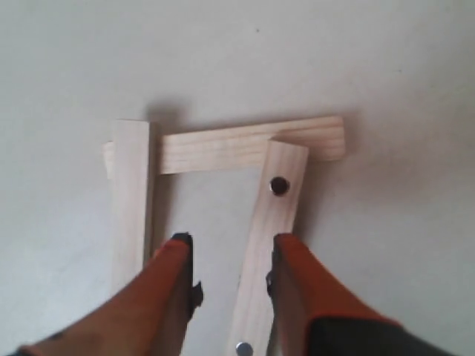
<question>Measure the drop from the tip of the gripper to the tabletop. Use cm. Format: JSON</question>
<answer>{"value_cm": 4.4}</answer>
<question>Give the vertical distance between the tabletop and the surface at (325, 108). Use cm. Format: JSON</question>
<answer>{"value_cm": 0.0}</answer>
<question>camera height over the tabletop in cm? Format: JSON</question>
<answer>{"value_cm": 15.8}</answer>
